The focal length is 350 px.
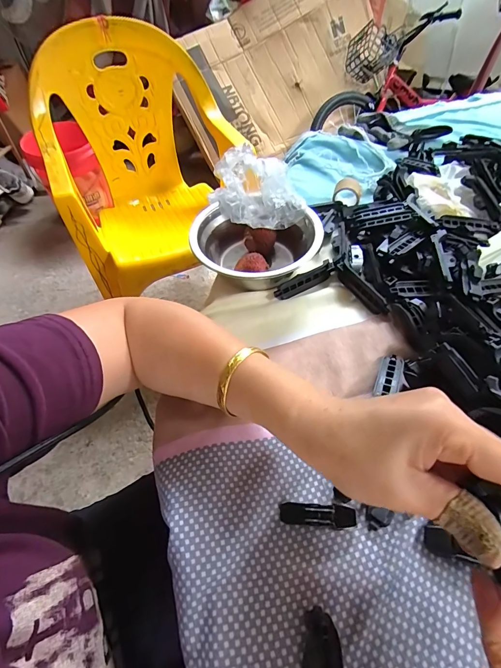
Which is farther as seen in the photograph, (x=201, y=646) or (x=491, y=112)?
(x=491, y=112)

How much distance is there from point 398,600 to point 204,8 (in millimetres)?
2574

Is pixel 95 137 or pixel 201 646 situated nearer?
pixel 201 646

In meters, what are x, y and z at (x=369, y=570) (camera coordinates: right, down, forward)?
(0.078, 0.156, 0.228)

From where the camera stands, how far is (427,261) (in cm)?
35.4

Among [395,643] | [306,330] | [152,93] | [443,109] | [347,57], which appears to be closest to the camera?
[395,643]

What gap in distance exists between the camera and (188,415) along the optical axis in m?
0.294

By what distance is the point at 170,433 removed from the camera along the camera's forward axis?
291 millimetres

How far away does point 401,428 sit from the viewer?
0.548ft

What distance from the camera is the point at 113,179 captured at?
1.237 meters

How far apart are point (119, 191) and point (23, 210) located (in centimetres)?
113.6

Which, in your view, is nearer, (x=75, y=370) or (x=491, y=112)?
(x=75, y=370)

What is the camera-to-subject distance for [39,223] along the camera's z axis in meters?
1.900

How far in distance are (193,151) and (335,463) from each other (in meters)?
2.338

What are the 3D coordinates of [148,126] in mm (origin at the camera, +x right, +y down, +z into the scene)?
(-359, -729, 1217)

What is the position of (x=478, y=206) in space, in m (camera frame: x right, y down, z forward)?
(0.281, -0.157, 0.427)

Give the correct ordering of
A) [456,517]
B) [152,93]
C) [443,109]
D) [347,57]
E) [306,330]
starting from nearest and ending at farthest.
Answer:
[456,517]
[306,330]
[443,109]
[152,93]
[347,57]

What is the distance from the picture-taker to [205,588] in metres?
0.224

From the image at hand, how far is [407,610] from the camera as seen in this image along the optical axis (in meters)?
0.217

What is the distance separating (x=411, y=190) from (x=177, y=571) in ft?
1.513

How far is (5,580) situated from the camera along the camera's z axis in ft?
0.637

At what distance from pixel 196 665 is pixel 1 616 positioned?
4.56 inches
